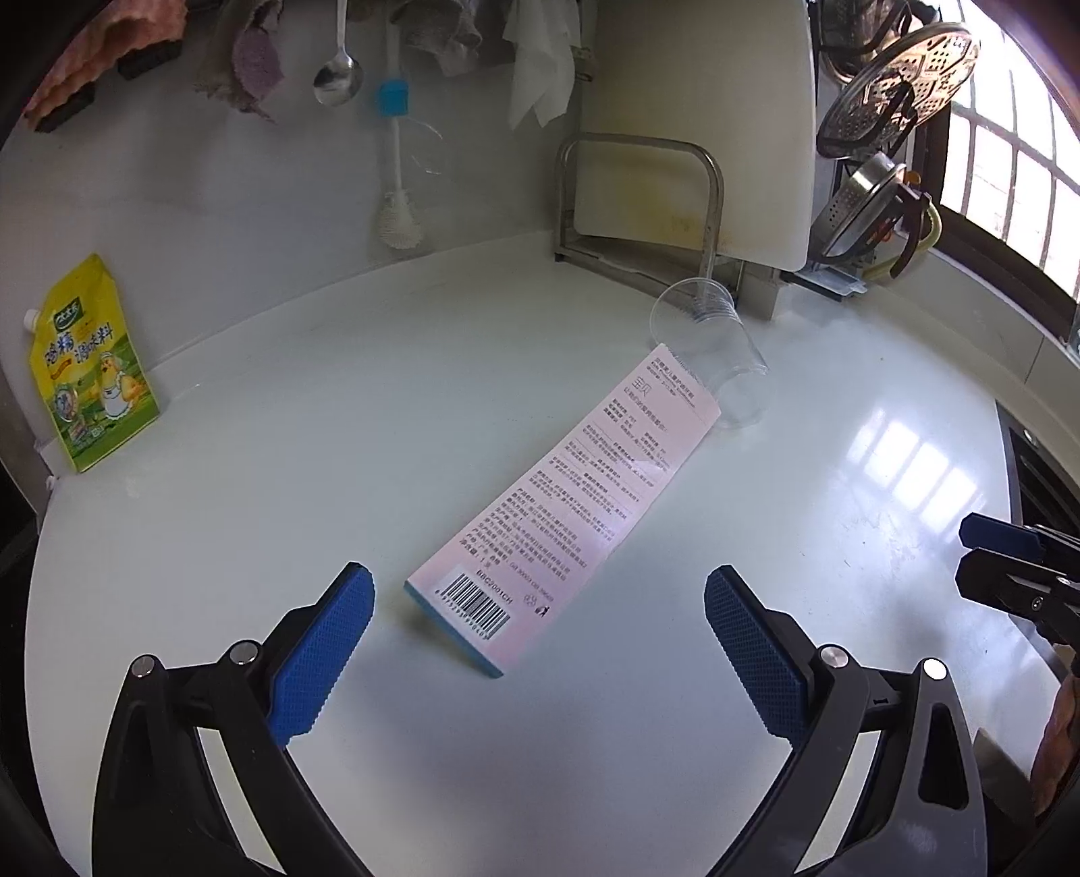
Q1. Give me the range from the camera to the metal stand.
A1. I'd say 291 millimeters.

Q2. For my lab report, what is the width of the long flat pink-white carton?
A2. My estimate is 54 millimeters.

Q3. Give the depth of the white counter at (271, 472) relative to the camera.
A3. It's roughly 217 millimeters from the lens.

